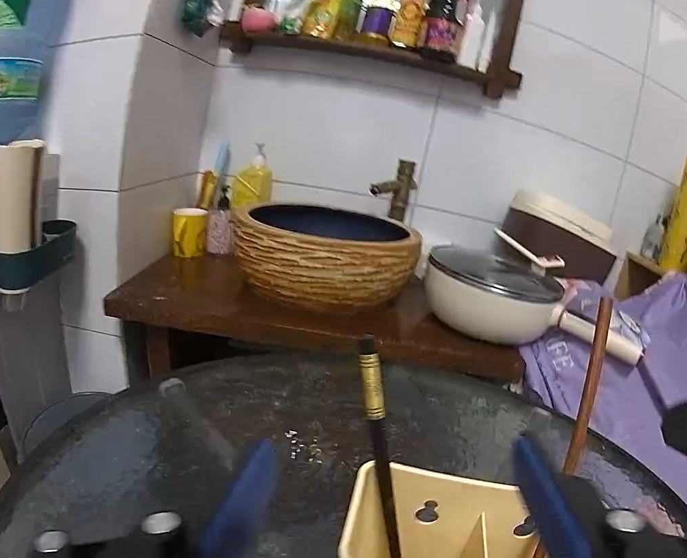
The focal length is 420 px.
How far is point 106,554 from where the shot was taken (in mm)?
65

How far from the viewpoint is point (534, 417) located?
1.765ft

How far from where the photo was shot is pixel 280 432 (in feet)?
1.464

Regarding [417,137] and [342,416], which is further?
[417,137]

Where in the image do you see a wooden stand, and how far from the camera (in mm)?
(260, 306), 758 mm

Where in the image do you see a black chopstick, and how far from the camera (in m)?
(375, 415), 0.195 m

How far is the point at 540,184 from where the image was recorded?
1.064m

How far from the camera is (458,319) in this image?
74.7cm

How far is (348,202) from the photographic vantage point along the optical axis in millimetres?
1105

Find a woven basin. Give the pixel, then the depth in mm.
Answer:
(328, 252), 694 mm

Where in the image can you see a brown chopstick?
(583, 408)

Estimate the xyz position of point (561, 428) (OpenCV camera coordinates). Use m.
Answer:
(0.312, 0.212, 0.515)

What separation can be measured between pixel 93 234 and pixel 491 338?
0.804 m

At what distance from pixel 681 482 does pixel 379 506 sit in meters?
0.678

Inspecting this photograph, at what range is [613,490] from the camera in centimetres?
38.8

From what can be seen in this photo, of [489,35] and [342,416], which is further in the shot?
[489,35]

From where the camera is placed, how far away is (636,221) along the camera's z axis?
1.072 metres

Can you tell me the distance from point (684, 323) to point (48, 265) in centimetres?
133.7

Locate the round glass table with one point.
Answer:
(124, 485)

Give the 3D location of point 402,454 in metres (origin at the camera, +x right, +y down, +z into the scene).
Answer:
(0.064, 0.196, 0.436)

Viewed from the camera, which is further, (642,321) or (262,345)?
(642,321)

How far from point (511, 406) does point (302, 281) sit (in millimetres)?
398

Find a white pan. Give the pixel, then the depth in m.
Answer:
(491, 291), 0.690 m
